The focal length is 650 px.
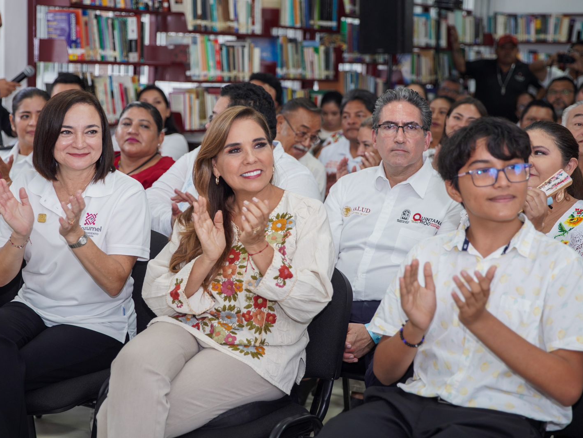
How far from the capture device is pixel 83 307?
2.22 meters

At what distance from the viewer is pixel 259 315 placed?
1958 millimetres

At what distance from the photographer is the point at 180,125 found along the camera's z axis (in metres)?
5.77

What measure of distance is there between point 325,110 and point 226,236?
3968 millimetres

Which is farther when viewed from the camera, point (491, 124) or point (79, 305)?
point (79, 305)

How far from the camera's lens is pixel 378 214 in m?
2.56

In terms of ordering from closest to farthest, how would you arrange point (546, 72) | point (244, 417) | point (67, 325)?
point (244, 417)
point (67, 325)
point (546, 72)

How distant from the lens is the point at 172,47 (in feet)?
18.4

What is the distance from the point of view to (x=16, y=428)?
6.41 feet

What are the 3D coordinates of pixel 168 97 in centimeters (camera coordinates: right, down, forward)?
(-112, -111, 592)

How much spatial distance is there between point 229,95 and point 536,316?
6.33 feet

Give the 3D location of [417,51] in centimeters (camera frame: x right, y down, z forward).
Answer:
(165, -219, 853)

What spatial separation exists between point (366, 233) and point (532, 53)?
320 inches

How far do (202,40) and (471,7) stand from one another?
18.6ft

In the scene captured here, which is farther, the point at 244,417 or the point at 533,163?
the point at 533,163

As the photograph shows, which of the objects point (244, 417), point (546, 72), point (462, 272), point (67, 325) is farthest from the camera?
point (546, 72)

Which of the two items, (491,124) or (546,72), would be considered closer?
(491,124)

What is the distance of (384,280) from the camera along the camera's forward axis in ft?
8.07

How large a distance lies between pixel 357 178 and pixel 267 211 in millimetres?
946

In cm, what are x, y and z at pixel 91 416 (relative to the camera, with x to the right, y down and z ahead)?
(-87, 85, 281)

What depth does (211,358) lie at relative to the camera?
6.17 feet

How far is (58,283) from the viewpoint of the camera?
7.25ft

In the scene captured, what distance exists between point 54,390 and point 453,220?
4.91ft
